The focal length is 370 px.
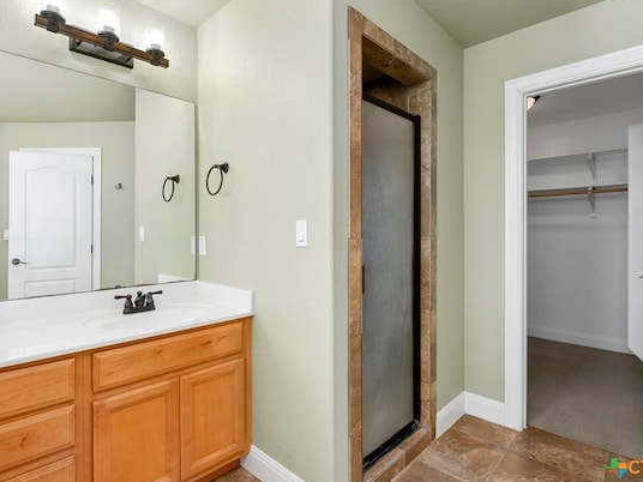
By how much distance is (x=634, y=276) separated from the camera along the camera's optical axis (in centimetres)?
317

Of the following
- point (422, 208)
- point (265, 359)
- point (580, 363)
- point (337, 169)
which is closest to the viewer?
point (337, 169)

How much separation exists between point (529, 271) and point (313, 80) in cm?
400

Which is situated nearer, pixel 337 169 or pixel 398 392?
pixel 337 169

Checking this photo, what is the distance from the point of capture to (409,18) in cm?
208

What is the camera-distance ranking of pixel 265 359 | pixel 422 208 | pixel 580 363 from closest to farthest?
1. pixel 265 359
2. pixel 422 208
3. pixel 580 363

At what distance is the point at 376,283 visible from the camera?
2040 millimetres

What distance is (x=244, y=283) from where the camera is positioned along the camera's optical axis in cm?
206

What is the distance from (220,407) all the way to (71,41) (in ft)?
6.48

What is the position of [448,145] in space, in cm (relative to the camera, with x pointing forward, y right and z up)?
(247, 84, 63)

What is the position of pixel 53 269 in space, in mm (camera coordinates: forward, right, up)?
(1861, -1325, -139)

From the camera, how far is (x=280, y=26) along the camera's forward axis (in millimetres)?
1824

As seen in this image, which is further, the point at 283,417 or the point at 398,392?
the point at 398,392

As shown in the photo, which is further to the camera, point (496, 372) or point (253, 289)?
point (496, 372)

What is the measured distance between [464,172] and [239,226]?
1.63m

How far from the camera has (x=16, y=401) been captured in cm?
130

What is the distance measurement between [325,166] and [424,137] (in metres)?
0.98

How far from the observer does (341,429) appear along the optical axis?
1678mm

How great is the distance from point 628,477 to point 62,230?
3180 millimetres

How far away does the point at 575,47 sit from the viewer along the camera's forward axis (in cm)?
218

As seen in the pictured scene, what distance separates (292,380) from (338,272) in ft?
1.96

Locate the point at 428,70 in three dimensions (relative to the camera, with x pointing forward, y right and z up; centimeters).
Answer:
(225, 65, 104)

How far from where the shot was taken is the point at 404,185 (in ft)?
7.41
